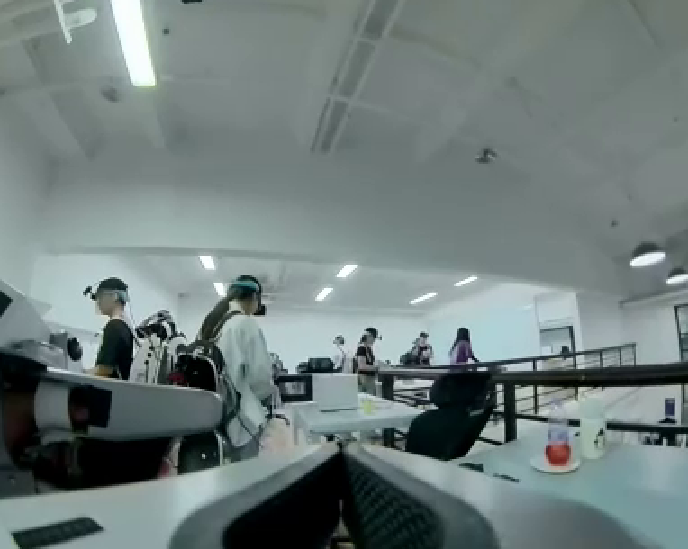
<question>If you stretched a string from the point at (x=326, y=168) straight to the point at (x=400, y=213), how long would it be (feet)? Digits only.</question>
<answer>3.3</answer>
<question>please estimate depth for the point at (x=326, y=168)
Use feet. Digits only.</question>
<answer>9.9</answer>
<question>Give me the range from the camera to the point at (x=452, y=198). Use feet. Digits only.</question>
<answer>11.2</answer>
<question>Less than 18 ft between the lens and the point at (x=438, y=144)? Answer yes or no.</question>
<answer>Yes.</answer>
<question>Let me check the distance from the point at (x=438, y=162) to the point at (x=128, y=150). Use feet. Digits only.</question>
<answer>12.4</answer>
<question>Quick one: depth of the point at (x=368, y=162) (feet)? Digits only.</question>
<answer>10.4</answer>
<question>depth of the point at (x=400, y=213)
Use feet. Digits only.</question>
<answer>10.3</answer>
